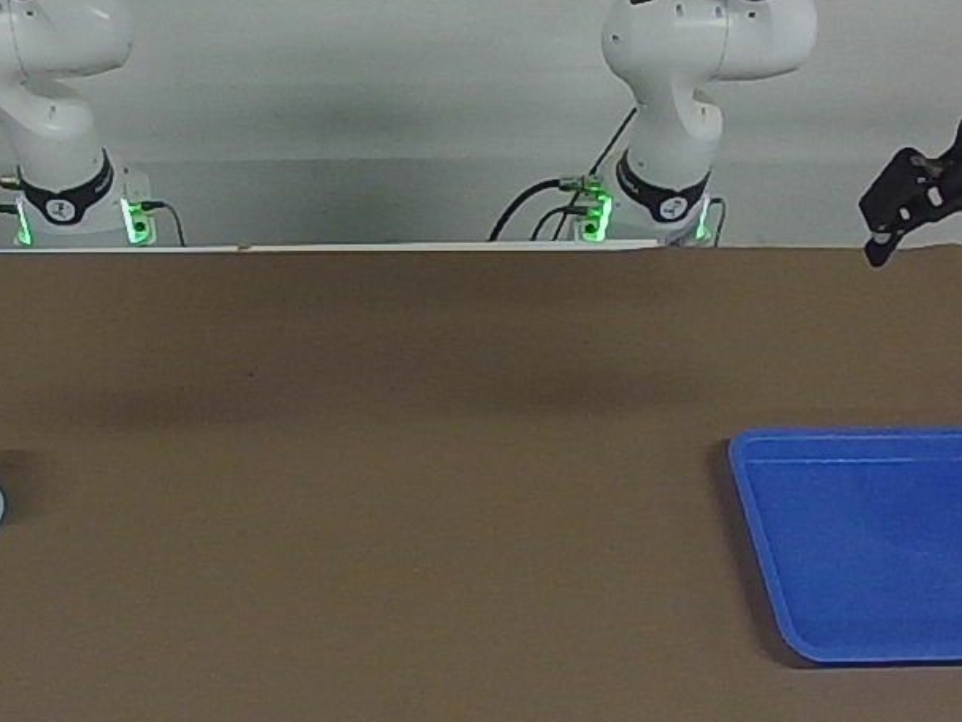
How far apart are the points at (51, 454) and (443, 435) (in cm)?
42.7
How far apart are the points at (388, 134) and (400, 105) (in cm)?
6.3
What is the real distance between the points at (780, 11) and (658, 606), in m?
0.685
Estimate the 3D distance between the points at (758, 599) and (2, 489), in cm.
77.4
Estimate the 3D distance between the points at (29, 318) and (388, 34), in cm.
88.0
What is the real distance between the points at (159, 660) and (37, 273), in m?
0.549
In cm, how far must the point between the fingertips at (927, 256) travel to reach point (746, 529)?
33.3
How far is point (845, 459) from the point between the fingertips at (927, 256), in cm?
34.0
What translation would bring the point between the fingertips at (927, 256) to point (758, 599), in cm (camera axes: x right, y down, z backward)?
-6.0, 30.2, -18.9
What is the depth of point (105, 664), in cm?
92.1
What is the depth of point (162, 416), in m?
1.088
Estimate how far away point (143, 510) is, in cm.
101.9
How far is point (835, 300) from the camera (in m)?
1.206
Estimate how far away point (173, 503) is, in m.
1.024
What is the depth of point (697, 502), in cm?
103.4
